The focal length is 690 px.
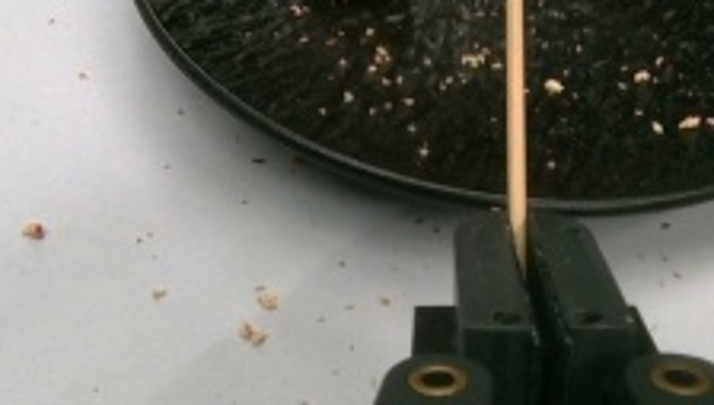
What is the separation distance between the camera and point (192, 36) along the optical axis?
0.163 metres

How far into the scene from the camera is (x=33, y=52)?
192mm

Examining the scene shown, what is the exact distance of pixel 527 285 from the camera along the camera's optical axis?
0.091 m

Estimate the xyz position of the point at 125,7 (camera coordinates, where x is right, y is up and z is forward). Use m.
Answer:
(-0.063, 0.054, 0.203)

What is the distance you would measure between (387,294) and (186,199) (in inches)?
2.04

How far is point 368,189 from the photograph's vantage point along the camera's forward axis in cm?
16.5

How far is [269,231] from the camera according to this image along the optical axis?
0.158 metres

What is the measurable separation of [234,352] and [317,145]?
45 millimetres

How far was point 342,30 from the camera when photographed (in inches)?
7.09

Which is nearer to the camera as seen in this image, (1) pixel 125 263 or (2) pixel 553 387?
(2) pixel 553 387

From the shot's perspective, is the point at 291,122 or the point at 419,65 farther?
the point at 419,65

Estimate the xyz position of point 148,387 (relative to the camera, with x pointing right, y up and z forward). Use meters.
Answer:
(-0.040, -0.036, 0.137)

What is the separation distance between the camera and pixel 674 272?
0.492 feet

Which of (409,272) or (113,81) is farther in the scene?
(113,81)

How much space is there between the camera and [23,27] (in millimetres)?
198

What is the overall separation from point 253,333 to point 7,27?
11.5 centimetres

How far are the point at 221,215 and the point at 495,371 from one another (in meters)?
0.098
